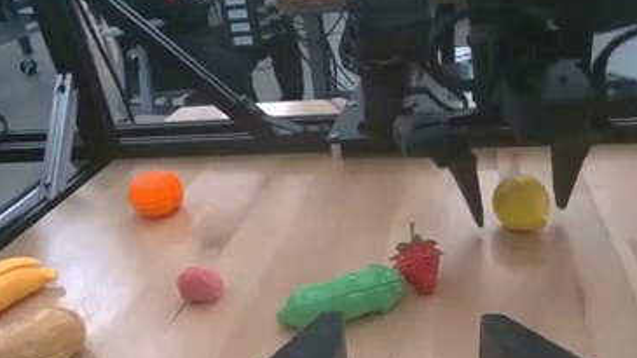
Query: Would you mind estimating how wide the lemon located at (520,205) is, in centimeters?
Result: ~4.6 cm
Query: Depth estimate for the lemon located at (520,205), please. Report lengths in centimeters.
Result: ~45.7 cm
